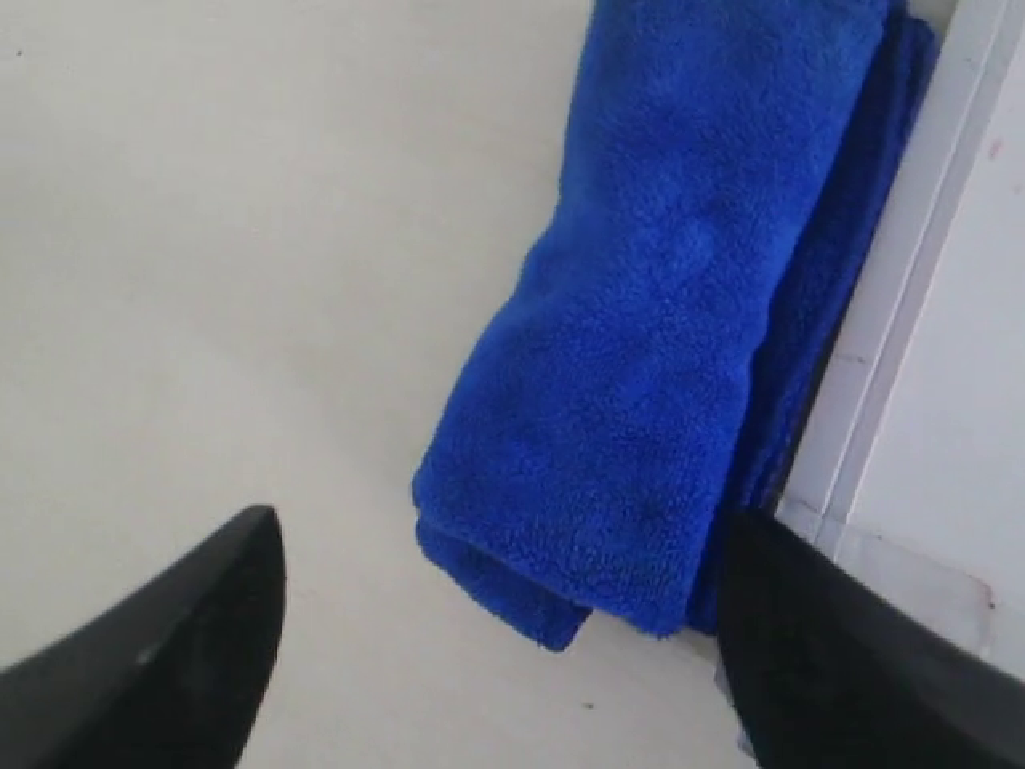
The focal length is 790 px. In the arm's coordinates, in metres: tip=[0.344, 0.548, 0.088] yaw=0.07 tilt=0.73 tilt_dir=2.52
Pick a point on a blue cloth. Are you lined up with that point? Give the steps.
Blue cloth: pixel (673, 306)
Spot straight below the gripper: (646, 525)
Offset right in the image ≈ 0.007 m
Offset up in the image ≈ 0.045 m
Image right, in the arm's axes = (cos(yaw), sin(yaw)) = (cos(0.07), sin(0.07)) = (0.998, 0.070)
Image up, in the arm's axes = (-sin(yaw), cos(yaw)) = (-0.070, 0.998)
Move = offset right × image right + offset up × image up = 0.007 × (0.998, 0.070) + 0.045 × (-0.070, 0.998) = (0.004, 0.045) m
New position = tip + move = (0.344, 0.548) + (0.004, 0.045) = (0.348, 0.593) m
Distance to move = √(0.004² + 0.045²) = 0.045 m
Lined up (within 0.02 m)? 0.045 ≥ 0.02, so no
